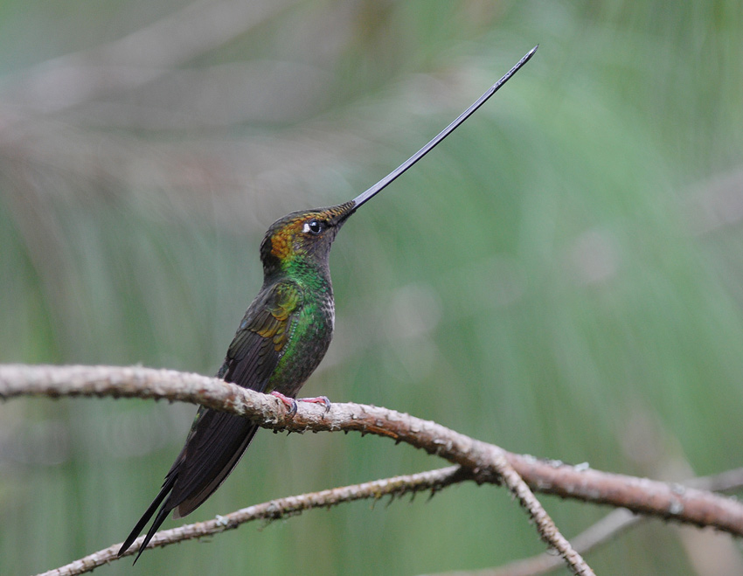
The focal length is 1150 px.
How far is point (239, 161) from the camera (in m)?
0.43
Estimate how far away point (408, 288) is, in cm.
41.0
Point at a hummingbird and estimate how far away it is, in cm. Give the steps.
Position in the image: (272, 342)
Edges: (135, 562), (538, 45)
Apparent span = sqrt((538 - 135)**2 + (562 - 45)**2) = 656 px
True span ~ 22.0 cm
Distance = focal length * true span / apparent span = 1150 * 22.0 / 656 = 38.6 cm
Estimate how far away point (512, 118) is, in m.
0.41
